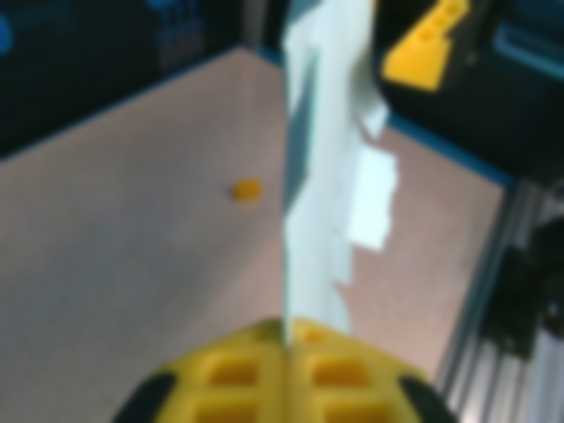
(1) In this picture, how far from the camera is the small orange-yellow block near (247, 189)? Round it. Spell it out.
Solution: Fifty-five centimetres.
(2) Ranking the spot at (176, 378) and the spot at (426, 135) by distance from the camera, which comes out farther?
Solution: The spot at (426, 135).
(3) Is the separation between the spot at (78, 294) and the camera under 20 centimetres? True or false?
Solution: False.
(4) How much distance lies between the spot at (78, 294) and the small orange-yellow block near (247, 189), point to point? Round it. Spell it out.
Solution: Twenty-seven centimetres.
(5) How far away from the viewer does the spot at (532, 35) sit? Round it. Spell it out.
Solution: Fifty-eight centimetres.
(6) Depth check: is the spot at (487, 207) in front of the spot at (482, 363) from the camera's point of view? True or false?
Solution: False.
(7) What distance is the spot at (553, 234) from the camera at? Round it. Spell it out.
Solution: Forty-four centimetres.
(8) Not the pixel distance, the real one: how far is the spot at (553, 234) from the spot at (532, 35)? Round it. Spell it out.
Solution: Thirty-seven centimetres.
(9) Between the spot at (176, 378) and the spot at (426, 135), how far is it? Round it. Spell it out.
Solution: Eighty-two centimetres.
